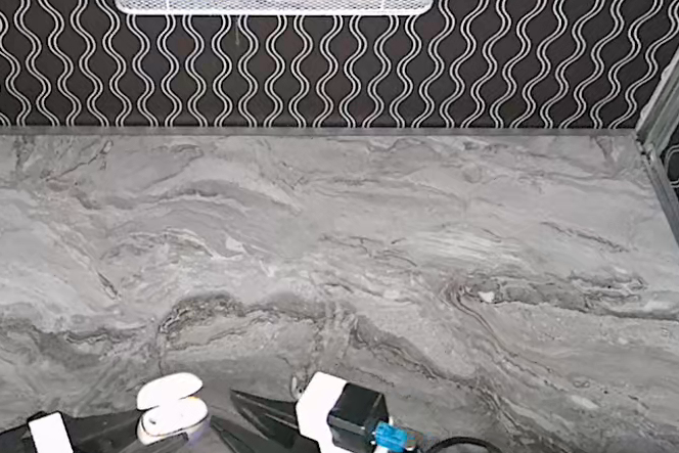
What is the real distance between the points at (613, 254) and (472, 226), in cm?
19.6
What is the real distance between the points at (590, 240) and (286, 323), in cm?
46.2
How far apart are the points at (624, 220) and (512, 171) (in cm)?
17.2
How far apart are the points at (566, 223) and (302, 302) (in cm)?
41.6
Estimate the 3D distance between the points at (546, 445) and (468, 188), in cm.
40.4
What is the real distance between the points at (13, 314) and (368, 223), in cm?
51.6
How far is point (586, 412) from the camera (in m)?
0.94
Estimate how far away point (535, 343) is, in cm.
99.8
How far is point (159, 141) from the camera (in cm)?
121.4
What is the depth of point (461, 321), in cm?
101.6
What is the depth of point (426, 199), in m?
1.15
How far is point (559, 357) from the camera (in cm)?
98.8
